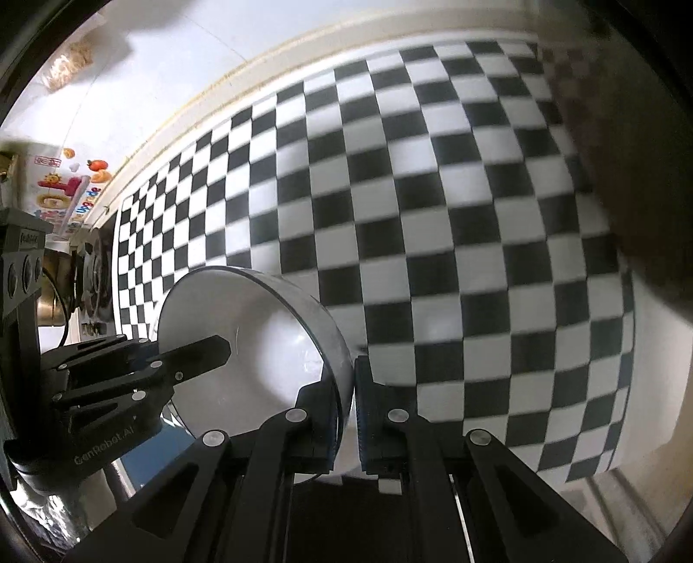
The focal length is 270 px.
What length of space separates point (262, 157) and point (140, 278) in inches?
14.18

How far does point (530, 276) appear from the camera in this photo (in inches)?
7.50

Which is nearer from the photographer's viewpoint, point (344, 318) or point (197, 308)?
point (197, 308)

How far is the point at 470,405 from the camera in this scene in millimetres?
211

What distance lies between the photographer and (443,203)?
22.0 cm

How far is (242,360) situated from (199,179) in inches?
13.00

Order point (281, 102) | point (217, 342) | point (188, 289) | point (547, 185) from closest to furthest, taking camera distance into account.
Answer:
point (188, 289) → point (217, 342) → point (547, 185) → point (281, 102)

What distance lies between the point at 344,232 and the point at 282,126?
0.17 metres

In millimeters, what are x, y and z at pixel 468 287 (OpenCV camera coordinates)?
(107, -5, 213)

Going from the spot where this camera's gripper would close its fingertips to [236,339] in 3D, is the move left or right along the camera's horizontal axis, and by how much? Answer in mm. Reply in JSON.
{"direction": "left", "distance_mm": 72}

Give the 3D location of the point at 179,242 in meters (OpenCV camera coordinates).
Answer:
(-0.265, -0.082, 0.363)

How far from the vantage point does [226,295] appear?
13.9 cm

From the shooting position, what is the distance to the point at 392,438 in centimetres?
7.2

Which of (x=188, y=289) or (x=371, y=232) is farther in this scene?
(x=371, y=232)

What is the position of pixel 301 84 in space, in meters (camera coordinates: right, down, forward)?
(-0.058, -0.283, 0.275)

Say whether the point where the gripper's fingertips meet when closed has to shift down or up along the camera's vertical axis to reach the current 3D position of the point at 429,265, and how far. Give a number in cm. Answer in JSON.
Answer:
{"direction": "up", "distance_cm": 6.1}

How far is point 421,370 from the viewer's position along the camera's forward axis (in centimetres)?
22.9

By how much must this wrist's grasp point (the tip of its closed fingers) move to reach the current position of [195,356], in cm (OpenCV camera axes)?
(-8.5, -0.2, 0.1)

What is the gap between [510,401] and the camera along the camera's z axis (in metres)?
0.20

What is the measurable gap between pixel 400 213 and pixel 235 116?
30.9 centimetres

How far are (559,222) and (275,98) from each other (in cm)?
37.6

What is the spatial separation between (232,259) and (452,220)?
10.13 inches

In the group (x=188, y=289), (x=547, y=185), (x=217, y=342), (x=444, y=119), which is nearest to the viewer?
(x=188, y=289)

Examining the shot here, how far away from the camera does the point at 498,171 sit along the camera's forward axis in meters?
0.20

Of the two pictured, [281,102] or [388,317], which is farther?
[281,102]

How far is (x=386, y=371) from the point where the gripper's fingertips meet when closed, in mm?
124

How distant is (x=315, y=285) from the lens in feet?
0.88
